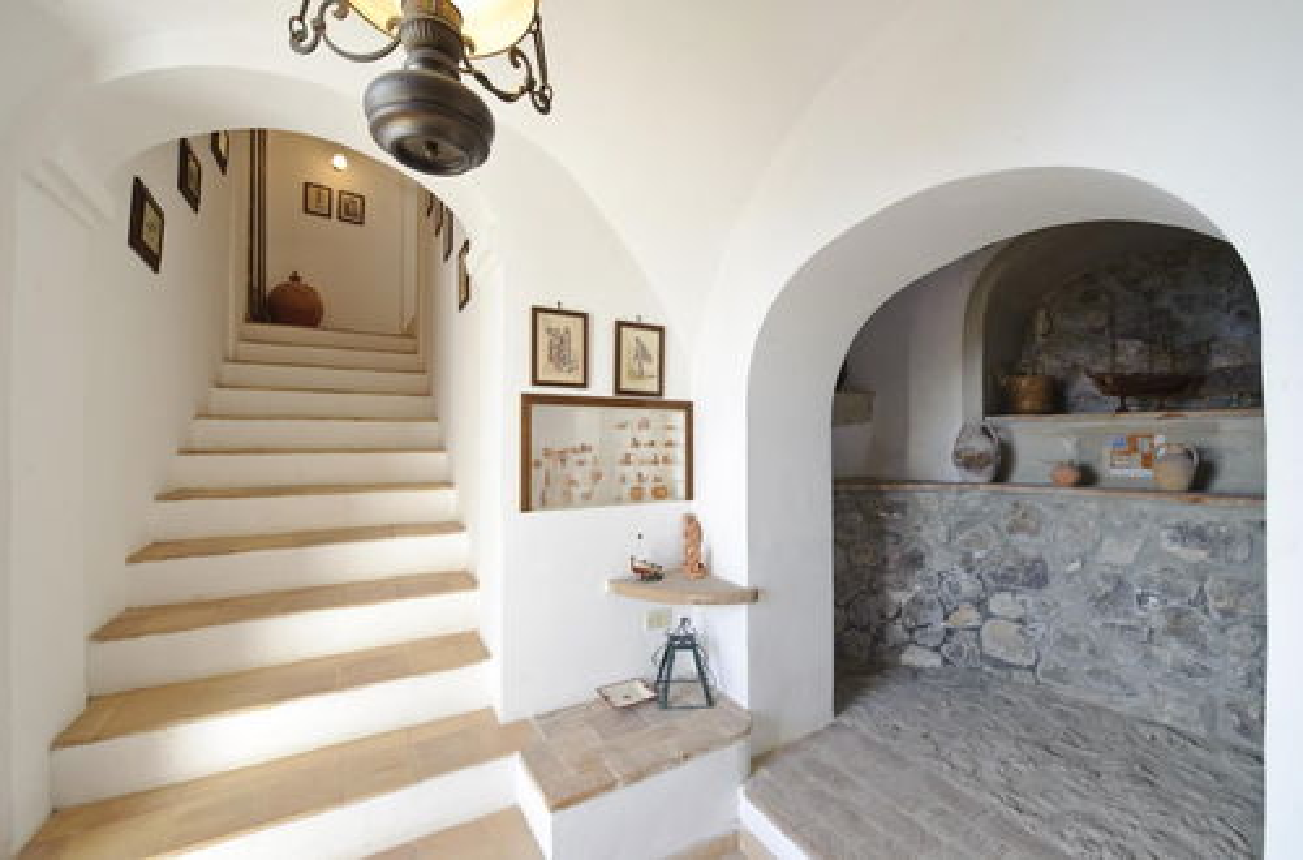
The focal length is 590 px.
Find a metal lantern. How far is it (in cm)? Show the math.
Pixel: (668, 668)
Opposite edges: (681, 618), (686, 707)
Apparent span = √((686 − 681)² + (707 − 618)²) = 89 px
Physical span ≈ 29.4 cm
Distance from the camera = focal length × physical span / apparent span = 590 × 29.4 / 89 = 194.9 cm
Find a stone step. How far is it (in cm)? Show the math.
Pixel: (261, 712)
Opposite edges: (53, 764), (486, 665)
Apparent span = √((486 − 53)² + (764 − 665)²) = 444 px
Physical span ≈ 120.8 cm
Distance from the camera = focal length × physical span / apparent span = 590 × 120.8 / 444 = 160.5 cm
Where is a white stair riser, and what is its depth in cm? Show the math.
Pixel: (261, 736)
Opposite edges: (53, 777), (486, 684)
Apparent span = √((486 − 53)² + (777 − 684)²) = 443 px
Physical span ≈ 118.6 cm
Distance from the camera = focal length × physical span / apparent span = 590 × 118.6 / 443 = 158.0 cm
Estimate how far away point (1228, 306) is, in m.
2.508
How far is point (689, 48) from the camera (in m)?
1.557
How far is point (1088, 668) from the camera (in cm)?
226.8
